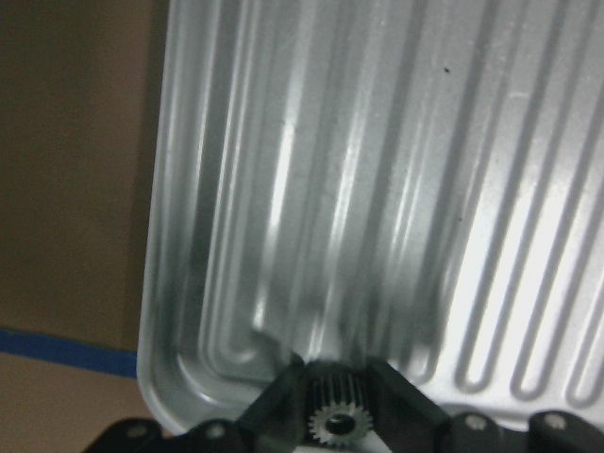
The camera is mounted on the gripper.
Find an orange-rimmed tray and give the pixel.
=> I'd need a view that shows the orange-rimmed tray, and this one doesn't.
